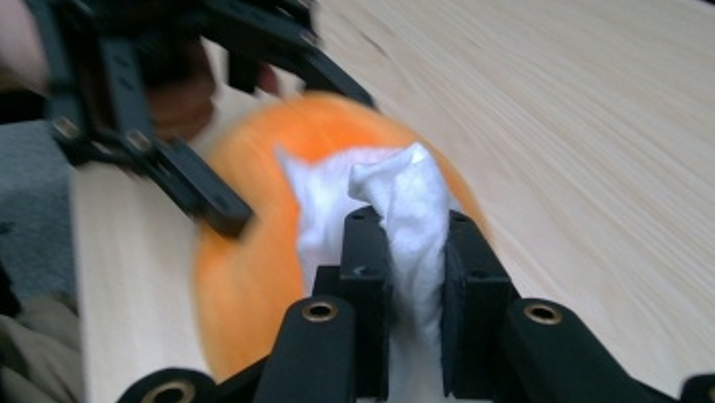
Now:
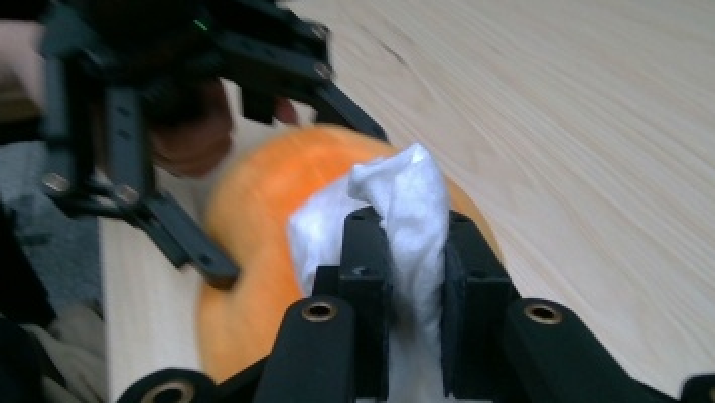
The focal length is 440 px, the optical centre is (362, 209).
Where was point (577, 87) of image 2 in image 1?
[551, 81]
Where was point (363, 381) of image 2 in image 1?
on the gripper
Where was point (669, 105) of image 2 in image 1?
[637, 101]
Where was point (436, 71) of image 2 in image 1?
[415, 62]
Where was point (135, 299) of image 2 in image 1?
[112, 282]
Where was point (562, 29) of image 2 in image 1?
[538, 25]
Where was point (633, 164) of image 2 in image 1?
[603, 155]
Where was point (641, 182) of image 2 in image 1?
[611, 173]
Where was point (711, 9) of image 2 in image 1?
[676, 11]
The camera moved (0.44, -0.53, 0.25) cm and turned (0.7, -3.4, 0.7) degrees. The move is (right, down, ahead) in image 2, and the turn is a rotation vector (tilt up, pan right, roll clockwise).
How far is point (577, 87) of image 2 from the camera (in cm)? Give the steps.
In image 1: (551, 81)
Lens distortion: small
Without the rotation = (551, 81) rotated by (-0.7, 3.4, -0.7) degrees = (580, 81)
Disparity in y = 81 - 87 = -6 px, too small to triangulate
Depth by eye ≈ 34.0 cm
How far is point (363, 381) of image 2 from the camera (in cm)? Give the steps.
In image 1: it moves with the camera, so can't triangulate
Depth by eye ≈ 7.7 cm
